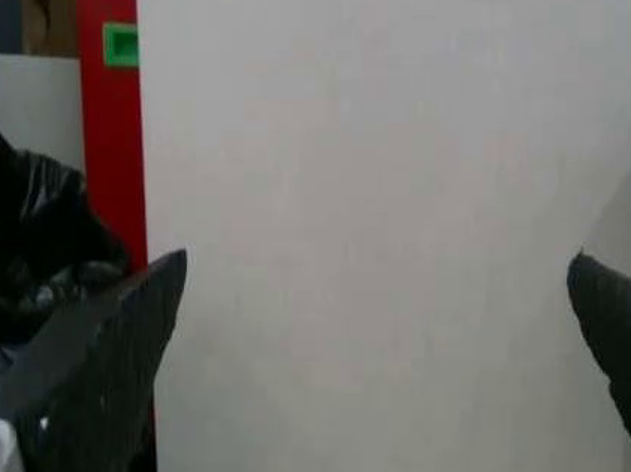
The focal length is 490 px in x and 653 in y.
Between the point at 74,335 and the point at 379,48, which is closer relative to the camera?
the point at 74,335

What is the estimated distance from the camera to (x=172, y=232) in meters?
0.490

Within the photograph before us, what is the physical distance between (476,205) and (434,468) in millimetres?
199

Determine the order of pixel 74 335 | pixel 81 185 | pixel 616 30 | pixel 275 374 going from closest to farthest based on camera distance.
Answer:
1. pixel 74 335
2. pixel 616 30
3. pixel 275 374
4. pixel 81 185

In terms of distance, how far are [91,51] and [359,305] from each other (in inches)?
17.00

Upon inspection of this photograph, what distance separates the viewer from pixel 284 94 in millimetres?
447

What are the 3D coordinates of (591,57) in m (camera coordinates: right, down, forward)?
(0.225, -0.109, 0.388)

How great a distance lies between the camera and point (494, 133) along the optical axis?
0.412 m

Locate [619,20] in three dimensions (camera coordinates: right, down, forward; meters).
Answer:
(0.244, -0.129, 0.380)

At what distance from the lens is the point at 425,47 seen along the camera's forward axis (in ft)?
1.361

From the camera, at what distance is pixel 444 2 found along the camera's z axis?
40.7 centimetres

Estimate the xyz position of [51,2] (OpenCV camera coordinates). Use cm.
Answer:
(-42.6, -28.3, 81.2)

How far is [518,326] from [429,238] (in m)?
0.101

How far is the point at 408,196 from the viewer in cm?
43.5

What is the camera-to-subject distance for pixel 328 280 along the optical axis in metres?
0.462

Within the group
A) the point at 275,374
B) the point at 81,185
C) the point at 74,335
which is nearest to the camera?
the point at 74,335

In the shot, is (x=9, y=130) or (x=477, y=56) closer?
(x=477, y=56)

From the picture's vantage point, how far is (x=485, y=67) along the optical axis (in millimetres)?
407

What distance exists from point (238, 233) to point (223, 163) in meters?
0.052

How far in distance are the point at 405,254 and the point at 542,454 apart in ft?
0.637

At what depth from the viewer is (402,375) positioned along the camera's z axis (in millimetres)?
459

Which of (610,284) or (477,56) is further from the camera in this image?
(477,56)

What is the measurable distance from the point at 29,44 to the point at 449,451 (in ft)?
2.659
